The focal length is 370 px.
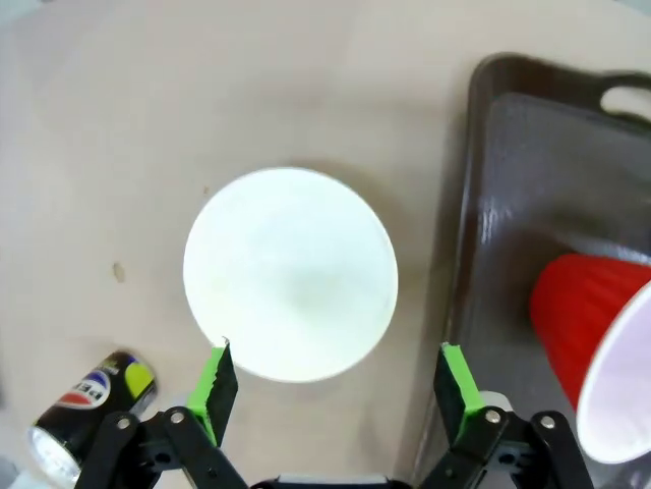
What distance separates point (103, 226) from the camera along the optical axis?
243 millimetres

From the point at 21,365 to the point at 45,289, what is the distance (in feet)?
0.42

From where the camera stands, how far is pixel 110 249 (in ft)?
0.81

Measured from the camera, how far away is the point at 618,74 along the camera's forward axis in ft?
0.52

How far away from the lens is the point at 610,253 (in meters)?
0.21

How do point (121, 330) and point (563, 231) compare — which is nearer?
point (563, 231)

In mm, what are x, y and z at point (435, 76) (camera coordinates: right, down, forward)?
(63, -106, 199)

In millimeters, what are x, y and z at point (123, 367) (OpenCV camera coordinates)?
(-158, 88, 243)

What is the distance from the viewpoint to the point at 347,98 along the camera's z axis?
0.682ft

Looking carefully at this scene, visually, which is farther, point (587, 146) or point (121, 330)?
point (121, 330)

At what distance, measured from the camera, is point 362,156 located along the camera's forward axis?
215 millimetres

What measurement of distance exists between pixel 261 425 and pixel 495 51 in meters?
0.31

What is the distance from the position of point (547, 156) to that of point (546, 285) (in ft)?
0.27

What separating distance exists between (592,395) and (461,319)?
11.3 centimetres

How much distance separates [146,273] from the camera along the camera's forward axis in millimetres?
247

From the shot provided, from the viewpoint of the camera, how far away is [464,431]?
8.6cm

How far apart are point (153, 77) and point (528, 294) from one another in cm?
29.4

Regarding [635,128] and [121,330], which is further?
[121,330]

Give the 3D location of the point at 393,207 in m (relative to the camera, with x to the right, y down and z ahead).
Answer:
(0.038, -0.027, 0.220)

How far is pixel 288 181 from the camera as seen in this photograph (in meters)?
0.17

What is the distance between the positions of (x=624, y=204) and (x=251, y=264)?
24.9cm
